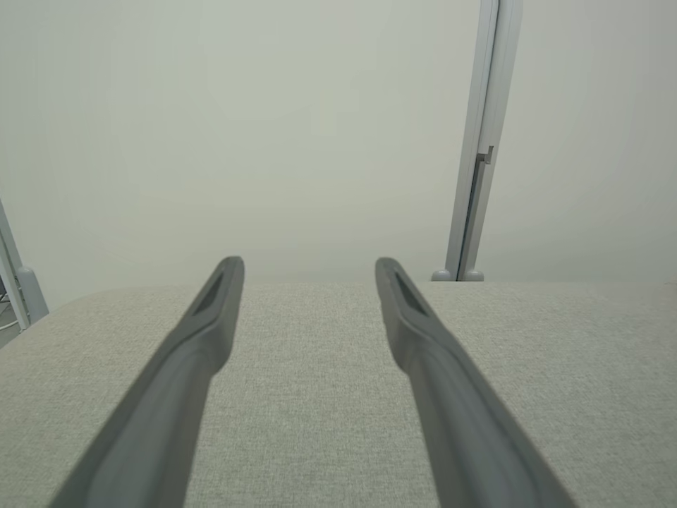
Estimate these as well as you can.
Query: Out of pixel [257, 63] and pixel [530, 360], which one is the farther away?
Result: Pixel [257, 63]
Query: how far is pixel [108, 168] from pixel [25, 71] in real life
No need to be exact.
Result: Approximately 226 millimetres
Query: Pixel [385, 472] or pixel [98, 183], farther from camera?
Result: Pixel [98, 183]
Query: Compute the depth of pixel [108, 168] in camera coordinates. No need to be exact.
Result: Approximately 670 millimetres
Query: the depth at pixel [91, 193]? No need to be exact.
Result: Approximately 691 millimetres
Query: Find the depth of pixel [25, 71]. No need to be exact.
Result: Approximately 588 millimetres
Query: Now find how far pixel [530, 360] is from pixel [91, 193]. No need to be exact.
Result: Approximately 820 millimetres
